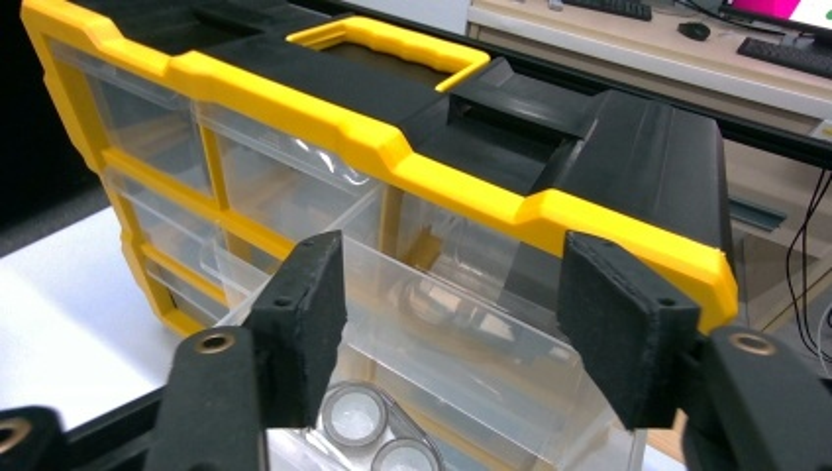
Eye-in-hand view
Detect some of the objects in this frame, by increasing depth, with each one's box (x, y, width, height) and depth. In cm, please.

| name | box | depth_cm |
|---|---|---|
| metal ring | [730, 332, 47, 23] | 8.2 |
| metal ring | [194, 332, 41, 21] | 8.6 |
| clear plastic drawer | [220, 237, 424, 232] | 17.9 |
| clear plastic drawer | [200, 104, 177, 137] | 23.2 |
| yellow black storage organizer | [22, 0, 714, 469] | 23.6 |
| clear plastic drawer | [53, 43, 159, 151] | 26.9 |
| clear plastic drawer | [108, 171, 112, 114] | 32.7 |
| clear plastic drawer | [145, 261, 83, 65] | 36.1 |
| black keyboard | [738, 37, 94, 41] | 111.5 |
| black computer mouse | [677, 22, 33, 19] | 118.8 |

